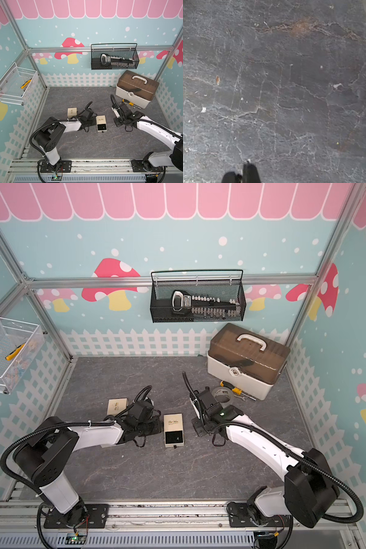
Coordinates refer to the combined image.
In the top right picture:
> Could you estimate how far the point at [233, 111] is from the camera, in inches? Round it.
8 inches
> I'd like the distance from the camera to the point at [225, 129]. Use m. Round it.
0.21 meters
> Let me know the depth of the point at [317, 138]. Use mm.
230 millimeters
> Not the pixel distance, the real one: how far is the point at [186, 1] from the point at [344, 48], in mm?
139 millimeters
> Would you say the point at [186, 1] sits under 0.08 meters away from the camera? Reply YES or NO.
NO
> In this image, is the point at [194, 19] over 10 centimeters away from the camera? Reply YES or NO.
YES
